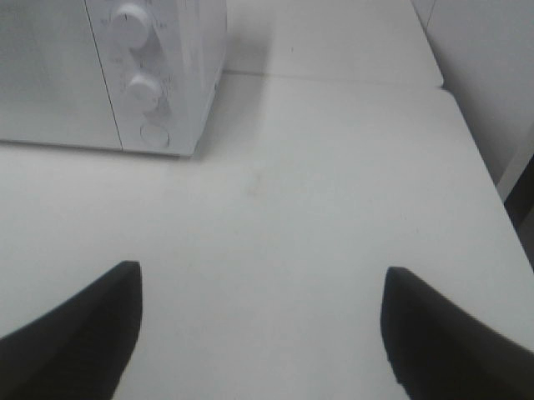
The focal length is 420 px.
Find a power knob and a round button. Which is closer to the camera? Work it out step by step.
Power knob: pixel (143, 93), depth ~ 46.4 cm
Round button: pixel (130, 18), depth ~ 40.8 cm
Compare the depths: 40.8 < 46.4
Answer: round button
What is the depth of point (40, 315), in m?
0.388
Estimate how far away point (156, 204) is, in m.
0.494
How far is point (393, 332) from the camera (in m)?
0.114
